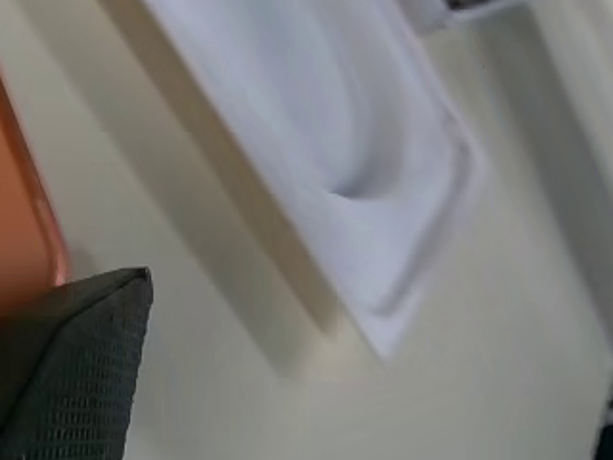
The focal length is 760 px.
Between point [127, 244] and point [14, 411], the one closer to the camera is point [14, 411].
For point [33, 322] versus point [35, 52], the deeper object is point [35, 52].
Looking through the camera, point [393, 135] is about 0.190 m away.
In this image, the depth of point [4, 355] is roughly 0.072 m.
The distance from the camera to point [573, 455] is 0.227 m.
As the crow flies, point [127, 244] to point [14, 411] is 0.054 m.
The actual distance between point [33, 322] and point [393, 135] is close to 0.128 m.
